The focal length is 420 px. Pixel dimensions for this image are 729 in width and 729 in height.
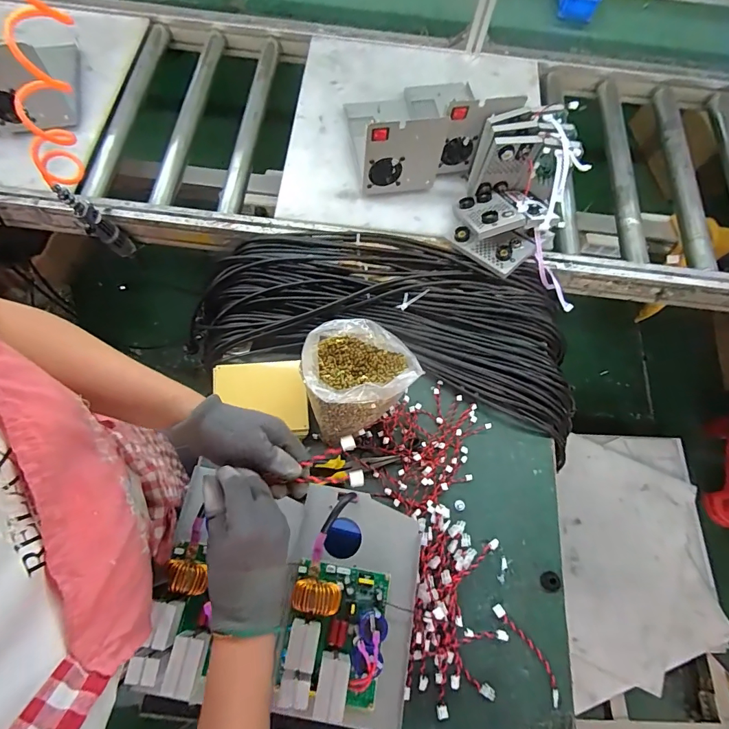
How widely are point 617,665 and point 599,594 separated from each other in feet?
0.56

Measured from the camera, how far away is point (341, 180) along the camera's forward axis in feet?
3.05

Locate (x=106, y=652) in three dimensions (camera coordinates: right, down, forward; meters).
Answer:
(-0.161, 0.179, 0.247)

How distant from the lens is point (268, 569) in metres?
0.35

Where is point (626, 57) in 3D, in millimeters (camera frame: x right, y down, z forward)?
(685, -804, 1139)

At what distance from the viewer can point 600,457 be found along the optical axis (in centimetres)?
131.9

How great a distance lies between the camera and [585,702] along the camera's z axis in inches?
41.95

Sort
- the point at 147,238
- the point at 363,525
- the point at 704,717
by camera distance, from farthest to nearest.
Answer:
the point at 704,717
the point at 147,238
the point at 363,525

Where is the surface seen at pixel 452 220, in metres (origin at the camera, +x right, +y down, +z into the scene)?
(0.181, -0.298, 0.879)

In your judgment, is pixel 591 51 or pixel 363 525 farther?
pixel 591 51

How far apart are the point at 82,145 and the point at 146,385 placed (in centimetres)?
81.4

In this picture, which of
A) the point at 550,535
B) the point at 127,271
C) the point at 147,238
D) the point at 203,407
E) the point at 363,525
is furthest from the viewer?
the point at 127,271

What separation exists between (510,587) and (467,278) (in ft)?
1.79

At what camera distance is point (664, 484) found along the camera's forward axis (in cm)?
127.1

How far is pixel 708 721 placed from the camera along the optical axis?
1.09 meters

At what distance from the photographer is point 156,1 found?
3.640 feet

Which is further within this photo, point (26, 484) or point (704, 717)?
point (704, 717)

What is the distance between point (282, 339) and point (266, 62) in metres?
0.80

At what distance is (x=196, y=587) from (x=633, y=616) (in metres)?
1.20

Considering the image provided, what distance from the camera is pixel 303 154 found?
94.8 centimetres

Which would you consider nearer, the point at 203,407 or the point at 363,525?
the point at 203,407

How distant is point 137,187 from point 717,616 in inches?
77.36

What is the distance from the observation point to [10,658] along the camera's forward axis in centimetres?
20.3
